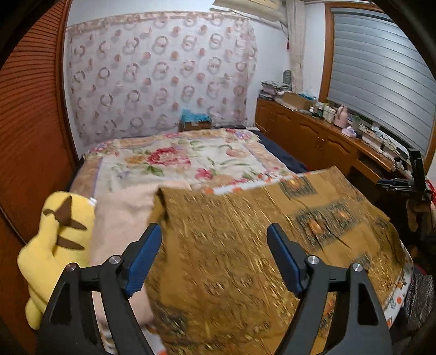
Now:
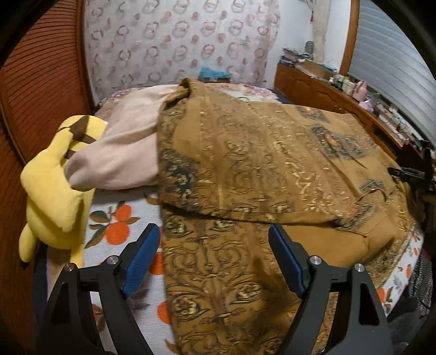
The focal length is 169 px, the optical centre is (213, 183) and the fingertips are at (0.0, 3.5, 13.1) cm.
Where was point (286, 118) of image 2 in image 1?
[269, 207]
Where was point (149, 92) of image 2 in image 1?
[127, 203]
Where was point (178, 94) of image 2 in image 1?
[156, 217]
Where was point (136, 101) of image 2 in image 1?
[116, 214]
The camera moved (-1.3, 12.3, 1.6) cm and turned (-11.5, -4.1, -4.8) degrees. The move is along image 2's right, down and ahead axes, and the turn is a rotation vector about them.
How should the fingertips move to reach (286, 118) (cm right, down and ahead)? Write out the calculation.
In image 1: (269, 207)
Lens distortion: too large to triangulate
Depth by eye ≈ 28.7 cm
Right of the camera ≈ 14.1 cm
Down from the camera ≈ -12.6 cm
From the fingertips = (right, down, depth) - fingertips = (14.1, -12.6, 28.7) - (0.0, 3.5, 13.1) = (14.1, -16.1, 15.6) cm
Between the fingers? no
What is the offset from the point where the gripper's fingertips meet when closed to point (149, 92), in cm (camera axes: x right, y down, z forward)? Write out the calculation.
In image 1: (127, 203)
Lens distortion: too large to triangulate
Depth by eye ≈ 24.4 cm
Right of the camera ≈ -11.0 cm
Down from the camera ≈ -15.4 cm
From the fingertips = (right, down, depth) - fingertips = (-11.0, -15.4, 24.4) - (0.0, 3.5, 13.1) = (-11.0, -18.9, 11.3) cm
Between the fingers? no
